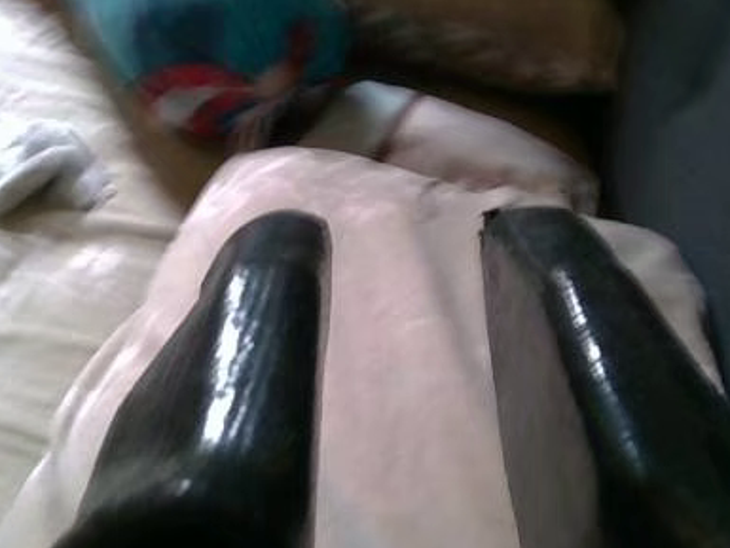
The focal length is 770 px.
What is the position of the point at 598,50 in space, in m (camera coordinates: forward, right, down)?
(0.820, 0.261, -0.251)

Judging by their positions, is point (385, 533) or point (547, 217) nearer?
point (547, 217)

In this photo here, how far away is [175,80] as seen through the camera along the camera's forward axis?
678mm

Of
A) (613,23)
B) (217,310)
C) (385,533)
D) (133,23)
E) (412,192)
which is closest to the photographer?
(217,310)

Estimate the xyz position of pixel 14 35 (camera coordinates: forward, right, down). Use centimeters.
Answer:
(83.0, -39.5, -26.9)

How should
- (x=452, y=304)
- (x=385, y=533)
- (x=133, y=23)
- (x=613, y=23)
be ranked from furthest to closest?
1. (x=613, y=23)
2. (x=133, y=23)
3. (x=452, y=304)
4. (x=385, y=533)

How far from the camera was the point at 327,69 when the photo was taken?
0.737m

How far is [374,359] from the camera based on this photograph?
421 millimetres

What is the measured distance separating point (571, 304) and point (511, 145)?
0.727 meters

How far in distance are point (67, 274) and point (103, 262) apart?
0.029 m

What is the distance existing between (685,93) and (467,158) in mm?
208

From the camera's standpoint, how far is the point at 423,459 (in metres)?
0.370

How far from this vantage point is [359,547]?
0.331 metres

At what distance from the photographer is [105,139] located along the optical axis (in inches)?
28.52

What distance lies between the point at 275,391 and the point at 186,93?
26.12 inches

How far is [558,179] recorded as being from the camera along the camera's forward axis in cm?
77.3

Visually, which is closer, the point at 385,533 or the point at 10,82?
the point at 385,533

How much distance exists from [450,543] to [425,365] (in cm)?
10.8

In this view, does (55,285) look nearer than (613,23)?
Yes

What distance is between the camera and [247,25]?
0.647 metres

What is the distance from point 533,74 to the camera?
2.778 feet

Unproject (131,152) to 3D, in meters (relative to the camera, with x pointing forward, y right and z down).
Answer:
(0.714, -0.222, -0.117)

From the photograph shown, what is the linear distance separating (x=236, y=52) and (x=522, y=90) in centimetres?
36.8
